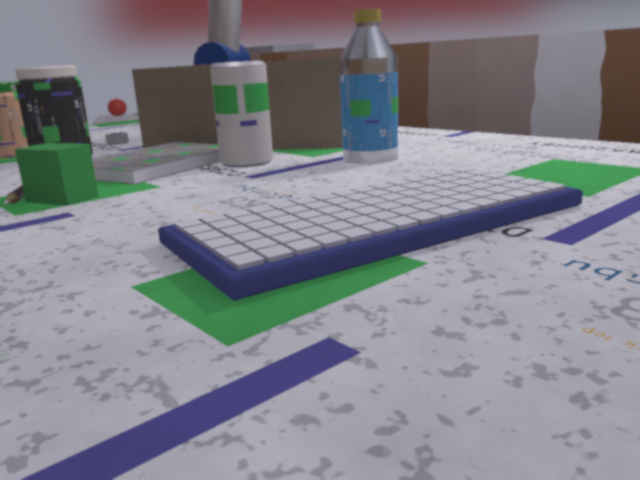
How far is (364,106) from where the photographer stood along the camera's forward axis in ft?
2.148

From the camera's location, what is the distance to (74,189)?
553mm

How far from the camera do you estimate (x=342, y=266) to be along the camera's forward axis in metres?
0.342

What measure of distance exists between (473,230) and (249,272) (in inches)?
6.63

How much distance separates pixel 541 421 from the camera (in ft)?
0.650

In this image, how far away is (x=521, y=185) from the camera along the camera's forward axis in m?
0.460

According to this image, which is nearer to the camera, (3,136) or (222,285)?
(222,285)

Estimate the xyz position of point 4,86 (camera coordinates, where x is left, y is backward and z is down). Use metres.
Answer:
(0.465, -0.844, -0.226)

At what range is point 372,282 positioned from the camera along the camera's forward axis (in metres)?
0.326

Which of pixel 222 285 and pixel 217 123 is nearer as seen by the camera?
pixel 222 285

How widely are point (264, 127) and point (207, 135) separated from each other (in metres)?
0.164

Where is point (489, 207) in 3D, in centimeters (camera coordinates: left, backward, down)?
(-12.2, -41.3, -2.3)

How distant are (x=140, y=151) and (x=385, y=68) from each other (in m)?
0.341

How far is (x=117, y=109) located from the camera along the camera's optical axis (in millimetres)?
2223

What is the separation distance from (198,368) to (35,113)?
2.140 feet

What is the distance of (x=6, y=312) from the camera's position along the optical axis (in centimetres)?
31.2

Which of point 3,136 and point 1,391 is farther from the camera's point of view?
point 3,136

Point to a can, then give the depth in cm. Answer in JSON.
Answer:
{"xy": [242, 113], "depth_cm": 67.2}

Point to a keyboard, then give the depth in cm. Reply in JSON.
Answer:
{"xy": [355, 227], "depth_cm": 37.2}
